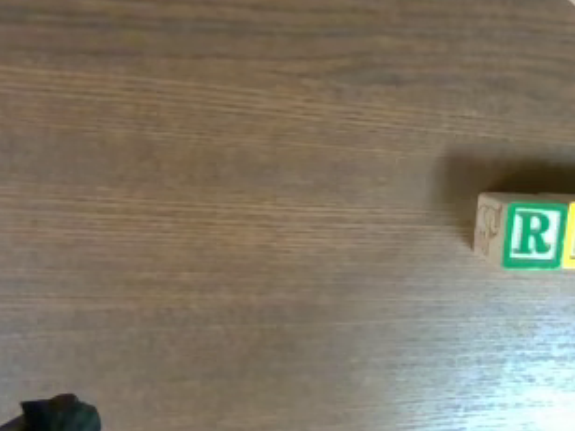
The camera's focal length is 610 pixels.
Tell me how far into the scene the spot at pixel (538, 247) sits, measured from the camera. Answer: Looks like 0.253 m.
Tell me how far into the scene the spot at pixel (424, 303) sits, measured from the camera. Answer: Looks like 0.284 m.
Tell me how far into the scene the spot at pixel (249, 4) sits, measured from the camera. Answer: Looks like 0.256 m.
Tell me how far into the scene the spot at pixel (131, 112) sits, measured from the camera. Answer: Looks like 0.257 m.
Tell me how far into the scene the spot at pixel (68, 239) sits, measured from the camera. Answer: Looks like 0.262 m.
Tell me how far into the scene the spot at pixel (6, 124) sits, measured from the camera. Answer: Looks like 0.253 m.
